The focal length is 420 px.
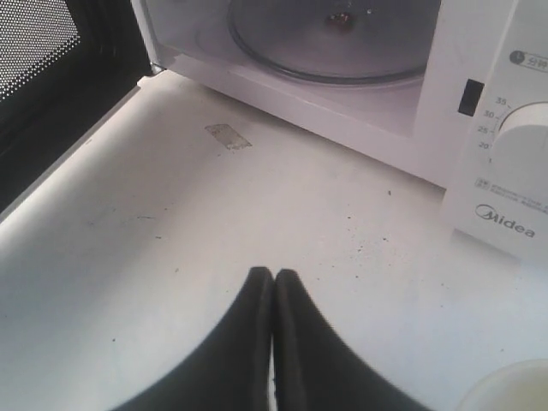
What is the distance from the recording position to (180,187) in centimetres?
37.7

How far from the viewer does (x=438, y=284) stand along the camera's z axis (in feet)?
0.929

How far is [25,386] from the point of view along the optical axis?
26.6 centimetres

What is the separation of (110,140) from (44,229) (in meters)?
0.116

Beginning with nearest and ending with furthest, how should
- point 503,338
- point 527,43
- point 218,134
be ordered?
point 527,43
point 503,338
point 218,134

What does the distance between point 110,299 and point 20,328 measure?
0.205 feet

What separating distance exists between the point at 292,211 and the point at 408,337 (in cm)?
12.9

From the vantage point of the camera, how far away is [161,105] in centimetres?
47.0

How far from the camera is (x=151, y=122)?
1.479ft

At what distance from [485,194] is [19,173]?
37.8 cm

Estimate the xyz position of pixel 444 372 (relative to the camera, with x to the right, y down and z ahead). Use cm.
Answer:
(9.8, 10.7, 24.4)

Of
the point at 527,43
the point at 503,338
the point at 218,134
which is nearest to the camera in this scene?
the point at 527,43

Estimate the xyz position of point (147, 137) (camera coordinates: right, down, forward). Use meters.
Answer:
(-0.129, -0.050, 0.434)

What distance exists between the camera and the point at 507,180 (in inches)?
9.10

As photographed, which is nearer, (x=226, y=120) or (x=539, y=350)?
(x=539, y=350)

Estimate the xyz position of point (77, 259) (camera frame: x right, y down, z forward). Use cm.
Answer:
(-15.3, 5.7, 33.2)

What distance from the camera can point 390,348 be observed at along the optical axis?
25.8cm

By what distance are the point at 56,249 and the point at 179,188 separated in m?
0.108

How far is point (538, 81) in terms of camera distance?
191 mm

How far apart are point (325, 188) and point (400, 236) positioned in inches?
2.92

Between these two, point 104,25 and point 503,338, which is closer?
point 503,338

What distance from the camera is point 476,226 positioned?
27.3 cm
